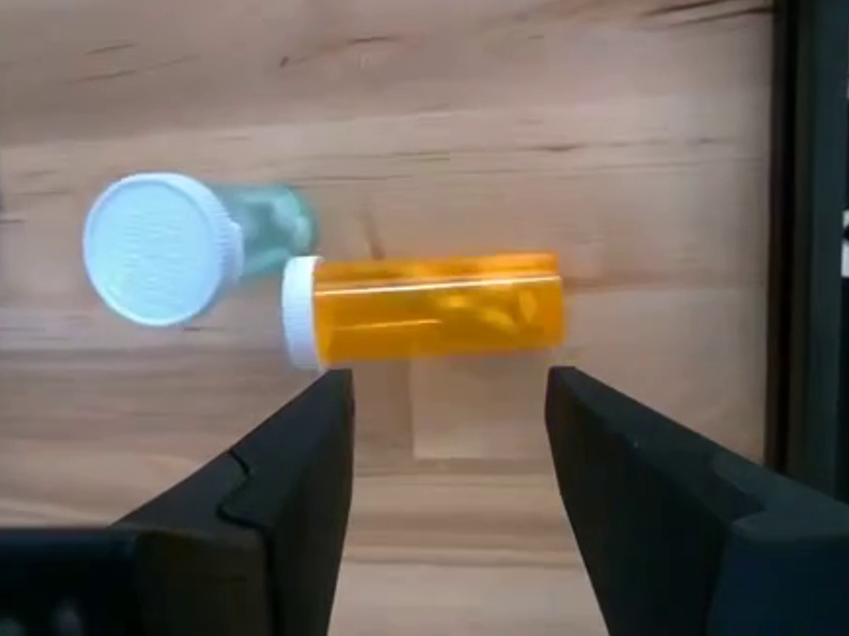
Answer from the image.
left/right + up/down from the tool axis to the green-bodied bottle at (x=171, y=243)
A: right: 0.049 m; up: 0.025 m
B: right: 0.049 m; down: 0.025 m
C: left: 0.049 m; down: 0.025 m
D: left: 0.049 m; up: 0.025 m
D
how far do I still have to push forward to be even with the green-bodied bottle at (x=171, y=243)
0.006 m
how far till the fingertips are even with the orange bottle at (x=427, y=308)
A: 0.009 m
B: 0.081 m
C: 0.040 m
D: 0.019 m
C
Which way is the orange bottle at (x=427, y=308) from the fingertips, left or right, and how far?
left: 0.004 m
